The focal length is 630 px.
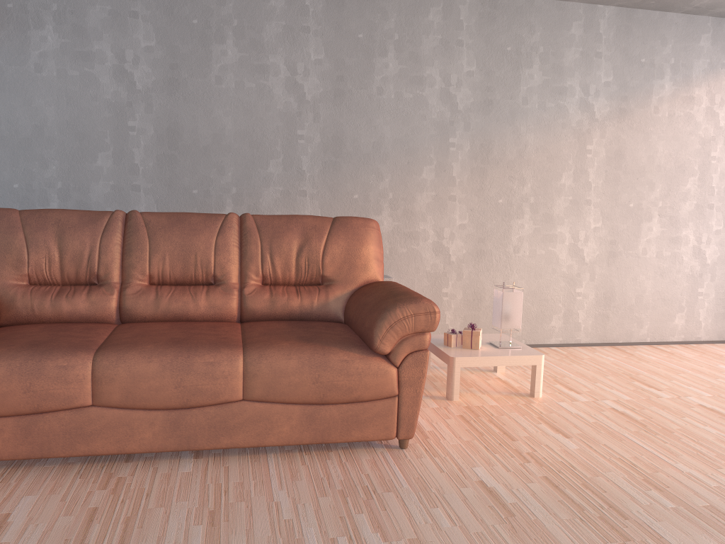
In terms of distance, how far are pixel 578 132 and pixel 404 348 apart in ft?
8.93

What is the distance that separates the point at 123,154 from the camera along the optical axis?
3913 mm

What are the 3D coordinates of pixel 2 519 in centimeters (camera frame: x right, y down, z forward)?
(-116, 80, 202)

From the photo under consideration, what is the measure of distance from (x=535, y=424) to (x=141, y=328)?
1899 mm

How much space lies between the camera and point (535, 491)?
2335 millimetres

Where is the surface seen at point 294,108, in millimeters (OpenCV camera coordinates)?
(-441, -1064, 4095)

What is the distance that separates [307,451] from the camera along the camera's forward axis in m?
2.63

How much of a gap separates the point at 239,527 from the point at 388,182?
2.74 m

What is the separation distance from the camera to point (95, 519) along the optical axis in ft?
6.68

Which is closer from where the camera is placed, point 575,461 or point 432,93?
point 575,461

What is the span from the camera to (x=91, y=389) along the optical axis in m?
2.37

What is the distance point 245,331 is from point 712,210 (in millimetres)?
3882

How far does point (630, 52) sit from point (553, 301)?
6.17ft

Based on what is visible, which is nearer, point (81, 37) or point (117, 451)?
point (117, 451)

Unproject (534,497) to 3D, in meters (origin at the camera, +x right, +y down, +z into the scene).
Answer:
(0.63, 0.82, 2.28)

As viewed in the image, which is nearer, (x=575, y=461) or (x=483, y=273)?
(x=575, y=461)

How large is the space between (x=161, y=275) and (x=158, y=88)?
58.2 inches

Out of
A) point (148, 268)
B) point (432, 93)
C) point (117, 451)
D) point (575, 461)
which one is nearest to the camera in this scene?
point (117, 451)

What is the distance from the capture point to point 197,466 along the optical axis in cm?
246

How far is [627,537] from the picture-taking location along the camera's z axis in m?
2.03

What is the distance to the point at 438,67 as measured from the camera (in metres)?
4.26

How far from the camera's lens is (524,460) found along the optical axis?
2.61 m

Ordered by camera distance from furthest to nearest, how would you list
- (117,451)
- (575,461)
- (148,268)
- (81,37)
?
(81,37) > (148,268) > (575,461) > (117,451)
